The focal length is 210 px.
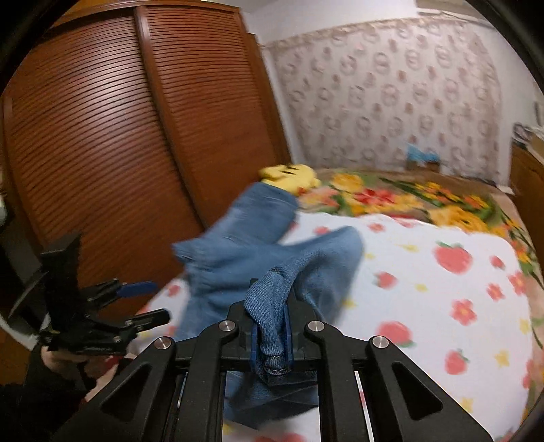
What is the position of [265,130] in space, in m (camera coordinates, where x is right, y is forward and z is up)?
(-0.024, 1.178, 0.643)

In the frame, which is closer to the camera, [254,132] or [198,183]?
[198,183]

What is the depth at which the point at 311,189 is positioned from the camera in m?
1.269

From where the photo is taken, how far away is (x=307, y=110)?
6.298 feet

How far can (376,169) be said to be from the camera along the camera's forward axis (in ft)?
6.185

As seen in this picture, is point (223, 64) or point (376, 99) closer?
point (223, 64)

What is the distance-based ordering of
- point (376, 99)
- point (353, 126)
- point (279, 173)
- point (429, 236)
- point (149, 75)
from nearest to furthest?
1. point (429, 236)
2. point (149, 75)
3. point (279, 173)
4. point (376, 99)
5. point (353, 126)

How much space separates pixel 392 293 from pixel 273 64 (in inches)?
96.09

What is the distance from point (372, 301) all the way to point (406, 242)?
169 millimetres

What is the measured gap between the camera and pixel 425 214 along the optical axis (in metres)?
0.829

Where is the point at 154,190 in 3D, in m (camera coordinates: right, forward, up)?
(-0.453, 0.732, 0.175)

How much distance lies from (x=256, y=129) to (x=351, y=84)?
123.6 centimetres

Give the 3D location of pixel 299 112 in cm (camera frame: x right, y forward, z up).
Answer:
(31.6, 198.3, 132.6)

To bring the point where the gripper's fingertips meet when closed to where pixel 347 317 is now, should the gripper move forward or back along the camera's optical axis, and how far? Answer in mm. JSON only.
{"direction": "forward", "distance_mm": 169}

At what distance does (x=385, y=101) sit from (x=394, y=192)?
1085 mm

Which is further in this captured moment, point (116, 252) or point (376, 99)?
point (376, 99)

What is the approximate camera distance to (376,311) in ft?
0.944

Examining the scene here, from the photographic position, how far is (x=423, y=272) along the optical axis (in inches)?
12.04

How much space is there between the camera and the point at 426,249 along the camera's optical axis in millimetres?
343

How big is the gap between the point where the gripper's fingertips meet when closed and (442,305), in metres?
0.305

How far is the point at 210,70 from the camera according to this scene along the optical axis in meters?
0.786

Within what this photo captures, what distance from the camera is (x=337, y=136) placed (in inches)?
76.06

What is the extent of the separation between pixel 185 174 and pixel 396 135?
184.9 cm

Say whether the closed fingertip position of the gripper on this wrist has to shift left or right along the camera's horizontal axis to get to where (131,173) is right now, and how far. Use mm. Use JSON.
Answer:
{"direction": "left", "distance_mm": 518}

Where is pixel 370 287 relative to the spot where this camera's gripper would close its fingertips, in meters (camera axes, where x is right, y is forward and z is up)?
(0.173, 0.200, -0.053)

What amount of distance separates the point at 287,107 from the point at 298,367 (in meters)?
2.442

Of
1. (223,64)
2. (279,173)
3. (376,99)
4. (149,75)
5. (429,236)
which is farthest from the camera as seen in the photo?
(376,99)
